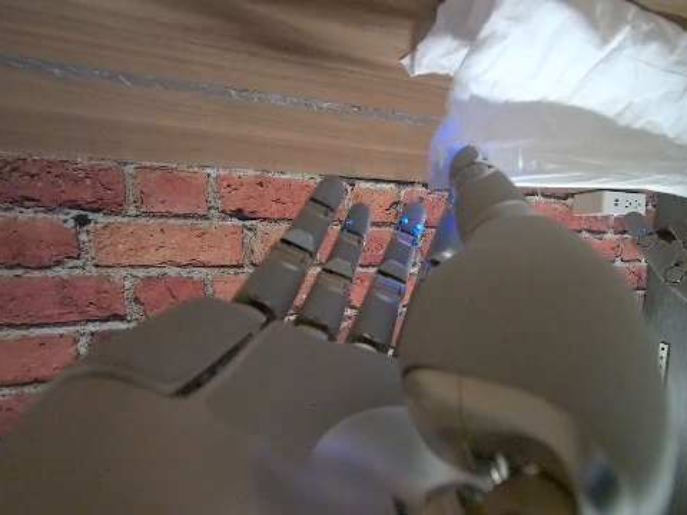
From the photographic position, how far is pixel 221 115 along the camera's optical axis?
29.0 cm

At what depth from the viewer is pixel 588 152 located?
0.14 m

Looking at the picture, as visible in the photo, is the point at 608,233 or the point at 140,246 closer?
the point at 140,246

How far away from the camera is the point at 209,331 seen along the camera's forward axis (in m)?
0.07

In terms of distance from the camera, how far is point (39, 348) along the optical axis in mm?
462

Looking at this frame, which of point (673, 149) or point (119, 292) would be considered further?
point (119, 292)

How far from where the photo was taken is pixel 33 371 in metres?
0.46

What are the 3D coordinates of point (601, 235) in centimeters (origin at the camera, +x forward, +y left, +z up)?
(69.1, -63.2, 5.1)

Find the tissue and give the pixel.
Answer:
(600, 86)

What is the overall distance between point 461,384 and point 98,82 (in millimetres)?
295

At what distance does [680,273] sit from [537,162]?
7.46 inches

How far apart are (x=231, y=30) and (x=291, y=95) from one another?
7.3cm

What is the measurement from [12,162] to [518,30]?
562mm

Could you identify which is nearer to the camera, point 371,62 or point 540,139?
point 540,139

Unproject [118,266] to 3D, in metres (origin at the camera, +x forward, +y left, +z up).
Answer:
(0.475, 0.293, -0.013)

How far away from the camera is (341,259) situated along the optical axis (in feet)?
0.45

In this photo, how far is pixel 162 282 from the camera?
48.6 cm

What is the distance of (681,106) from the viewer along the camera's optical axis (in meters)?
0.14
